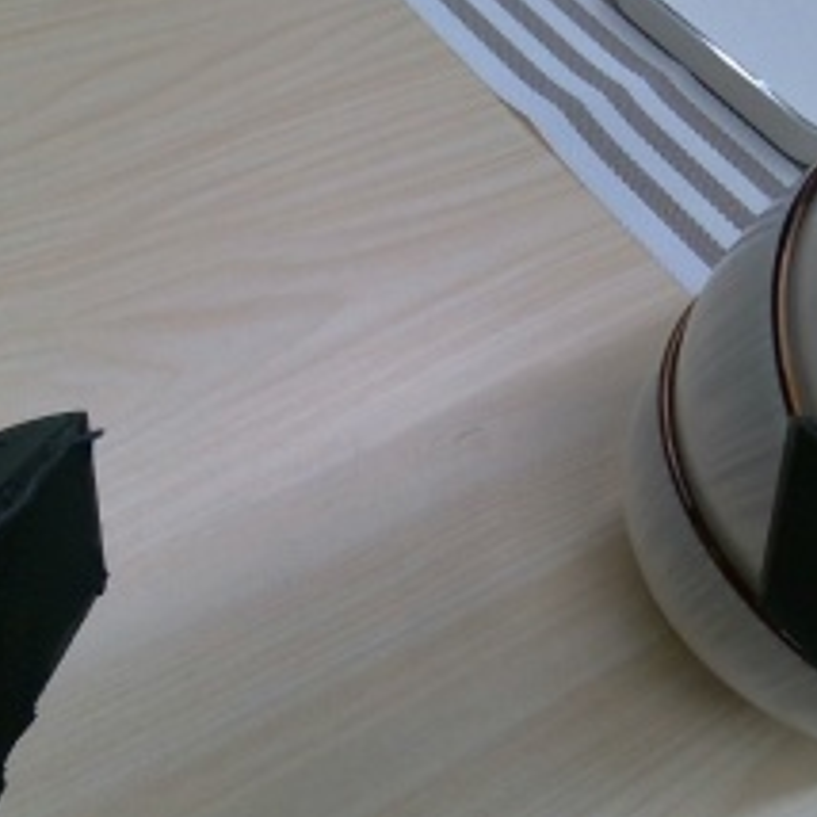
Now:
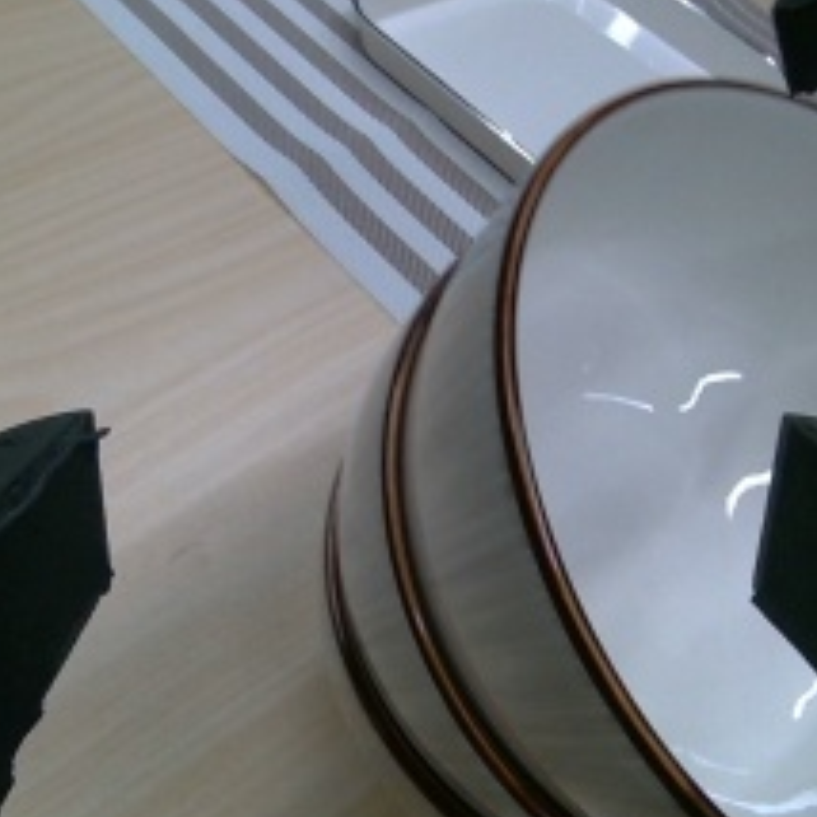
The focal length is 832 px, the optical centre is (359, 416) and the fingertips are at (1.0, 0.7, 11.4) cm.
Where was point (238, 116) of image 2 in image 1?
[501, 61]
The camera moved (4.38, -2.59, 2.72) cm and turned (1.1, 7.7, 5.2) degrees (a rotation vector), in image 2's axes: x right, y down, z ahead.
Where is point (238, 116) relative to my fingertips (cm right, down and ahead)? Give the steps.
Match in image 1: (501, 61)
Lens distortion: small
Without the rotation = (501, 61) rotated by (-1.1, -7.7, -5.2) degrees = (356, 77)
Parallax in x = 356 − 238 = 118 px
Pixels from centre = 356 − 359 = -3 px
Depth = (focal length × move right − pixels from centre × move ahead) ÷ parallax = (832 × 4.38 − (-3) × 2.72) ÷ 118 = (3644.16 − (-8.16)) ÷ 118 = 3652.32 ÷ 118 = 31.0 cm
Right of the camera = (x − centre x) × depth ÷ focal length = (238 − 359) × 31.0 ÷ 832 = -4.5 cm
Down from the camera = (y − centre y) × depth ÷ focal length = (116 − 416) × 31.0 ÷ 832 = -11.2 cm
From the fingertips = (right, down, depth) − fingertips = (-4.5, -11.2, 31.0) − (1.0, 0.7, 11.4) = (-5.5, -11.9, 19.6) cm
Would the fingertips close on that exact spot? no
